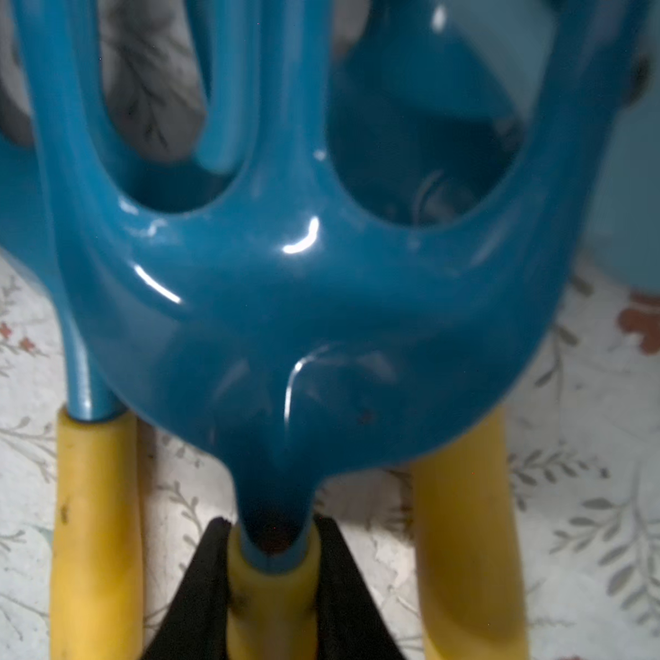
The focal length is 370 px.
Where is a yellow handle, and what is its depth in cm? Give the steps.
Pixel: (272, 605)
Opposite edges: (230, 591), (316, 592)
Size in the image = sqrt((316 - 230)^2 + (592 - 591)^2) = 86 px
Physical size ≈ 1.7 cm
Depth = focal length * physical size / size in the image = 370 * 1.7 / 86 = 7.3 cm
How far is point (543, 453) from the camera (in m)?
0.096
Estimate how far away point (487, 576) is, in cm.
8.0
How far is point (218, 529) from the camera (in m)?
0.087
